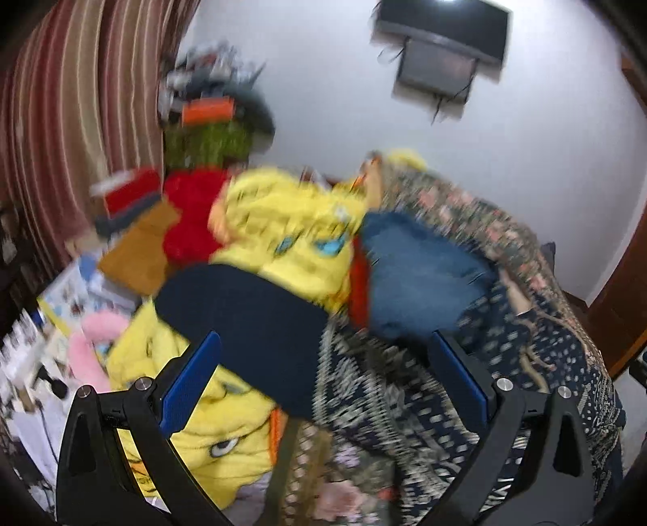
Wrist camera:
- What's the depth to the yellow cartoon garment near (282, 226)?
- The camera is separated from the yellow cartoon garment near (282, 226) by 409 mm.
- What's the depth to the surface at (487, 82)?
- The camera is separated from the surface at (487, 82) by 894 mm.
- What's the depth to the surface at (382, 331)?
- The camera is separated from the surface at (382, 331) by 250 mm.
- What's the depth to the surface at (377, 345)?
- The camera is separated from the surface at (377, 345) by 267 mm.
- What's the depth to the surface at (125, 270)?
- The camera is separated from the surface at (125, 270) by 379 mm.
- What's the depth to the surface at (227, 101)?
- The camera is separated from the surface at (227, 101) by 1032 mm.
